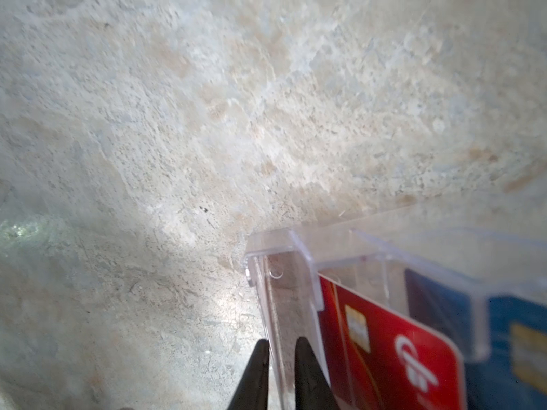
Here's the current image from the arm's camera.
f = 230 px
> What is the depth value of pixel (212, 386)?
12.8 cm
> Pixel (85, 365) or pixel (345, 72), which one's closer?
pixel (345, 72)
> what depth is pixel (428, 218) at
10.4 cm
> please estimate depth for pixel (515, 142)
9.7 cm
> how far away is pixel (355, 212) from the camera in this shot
10.8 cm
